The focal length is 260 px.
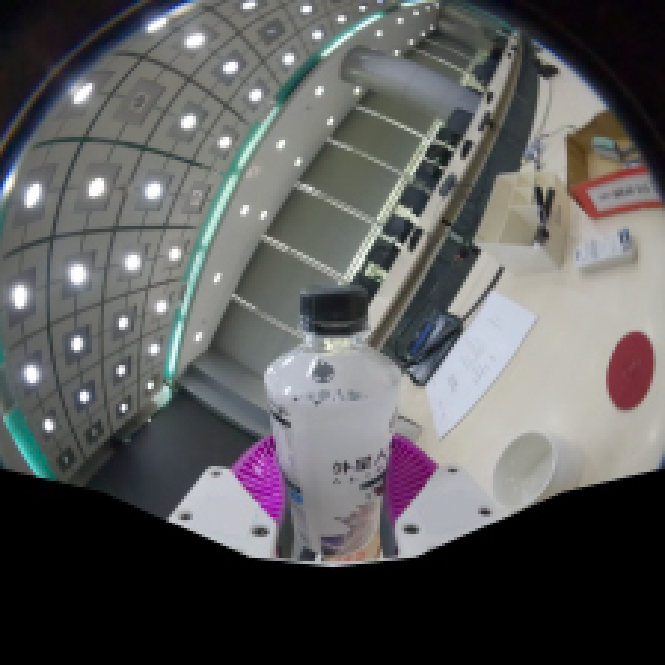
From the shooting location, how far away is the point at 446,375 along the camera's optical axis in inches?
22.22

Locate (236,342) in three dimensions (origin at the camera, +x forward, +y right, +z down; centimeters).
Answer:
(532.2, -211.6, 25.4)

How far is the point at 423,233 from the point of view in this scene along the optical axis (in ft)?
5.732

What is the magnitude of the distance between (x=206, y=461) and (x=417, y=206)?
579.4 cm

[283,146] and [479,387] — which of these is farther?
[283,146]

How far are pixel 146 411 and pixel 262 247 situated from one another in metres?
3.905

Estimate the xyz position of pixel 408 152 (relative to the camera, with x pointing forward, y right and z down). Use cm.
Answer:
(455.9, 163.9, -394.6)

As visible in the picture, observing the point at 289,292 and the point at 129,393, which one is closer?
the point at 129,393

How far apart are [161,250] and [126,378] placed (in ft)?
5.853

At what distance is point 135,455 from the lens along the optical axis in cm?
279.4

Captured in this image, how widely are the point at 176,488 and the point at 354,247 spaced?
5.363 metres

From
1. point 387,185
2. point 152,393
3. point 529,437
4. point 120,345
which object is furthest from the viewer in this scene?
point 387,185

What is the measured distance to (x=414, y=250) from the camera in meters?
1.769

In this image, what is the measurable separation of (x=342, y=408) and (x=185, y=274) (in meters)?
3.658

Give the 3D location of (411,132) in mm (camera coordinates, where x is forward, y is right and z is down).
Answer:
(4429, 1776, -4590)

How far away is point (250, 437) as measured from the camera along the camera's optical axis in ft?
13.627

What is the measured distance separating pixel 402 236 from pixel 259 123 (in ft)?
10.661

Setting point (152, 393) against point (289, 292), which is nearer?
point (152, 393)

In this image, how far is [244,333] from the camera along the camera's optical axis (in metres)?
5.281

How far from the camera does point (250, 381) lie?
5033 millimetres

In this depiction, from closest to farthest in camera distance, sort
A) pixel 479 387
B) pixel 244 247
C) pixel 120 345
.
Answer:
pixel 479 387 → pixel 120 345 → pixel 244 247

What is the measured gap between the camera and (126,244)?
1645mm

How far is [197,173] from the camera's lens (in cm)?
203.5
